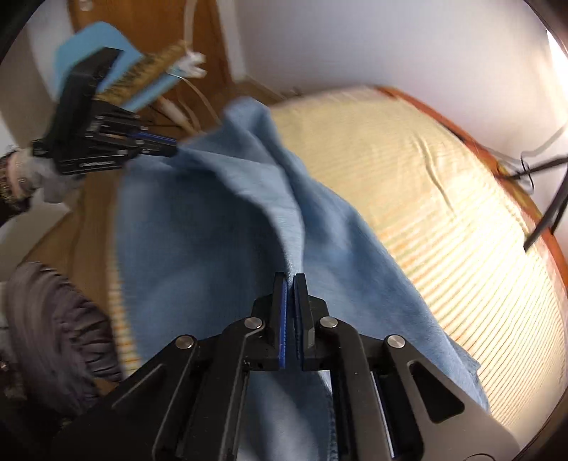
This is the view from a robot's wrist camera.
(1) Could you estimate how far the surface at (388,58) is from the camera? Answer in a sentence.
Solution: Relative to the camera, the surface at (388,58) sits at a depth of 37 cm.
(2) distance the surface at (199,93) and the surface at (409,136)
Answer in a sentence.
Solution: The distance separating the surface at (199,93) and the surface at (409,136) is roughly 126 cm.
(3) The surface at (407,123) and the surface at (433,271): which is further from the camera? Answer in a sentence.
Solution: Of the surface at (407,123) and the surface at (433,271), the one sitting further away is the surface at (407,123).
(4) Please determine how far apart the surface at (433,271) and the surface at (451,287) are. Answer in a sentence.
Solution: The 3D distance between the surface at (433,271) and the surface at (451,287) comes to 3 cm.
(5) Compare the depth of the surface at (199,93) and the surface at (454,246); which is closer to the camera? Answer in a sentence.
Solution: Of the surface at (199,93) and the surface at (454,246), nearest the camera position is the surface at (454,246).
